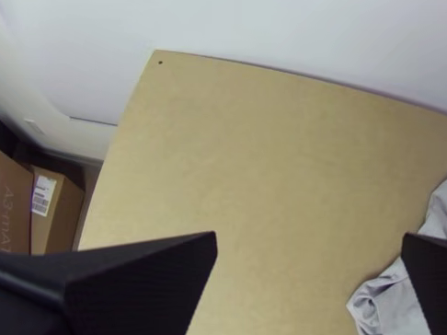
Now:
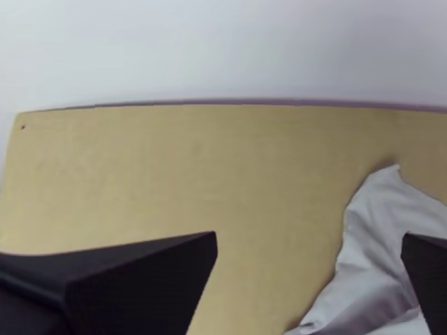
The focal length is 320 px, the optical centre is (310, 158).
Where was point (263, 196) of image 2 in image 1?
[369, 167]
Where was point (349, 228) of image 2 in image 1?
[434, 208]
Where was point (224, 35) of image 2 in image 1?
[368, 30]
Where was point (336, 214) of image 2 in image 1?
[422, 197]
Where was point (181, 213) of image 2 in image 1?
[300, 164]
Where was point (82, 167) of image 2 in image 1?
[215, 107]
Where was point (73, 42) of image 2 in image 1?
[238, 1]
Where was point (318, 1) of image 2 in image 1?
[446, 22]
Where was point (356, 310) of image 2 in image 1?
hidden
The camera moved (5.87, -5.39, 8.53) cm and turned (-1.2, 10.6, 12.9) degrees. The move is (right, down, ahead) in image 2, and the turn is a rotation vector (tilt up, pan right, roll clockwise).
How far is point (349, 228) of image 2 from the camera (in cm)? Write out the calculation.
Same point in image 1: (434, 208)
Lens distortion: too large to triangulate
Depth ≈ 38.4 cm
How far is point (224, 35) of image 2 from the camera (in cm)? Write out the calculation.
Same point in image 1: (368, 30)
Lens distortion: too large to triangulate
Depth ≈ 33.6 cm
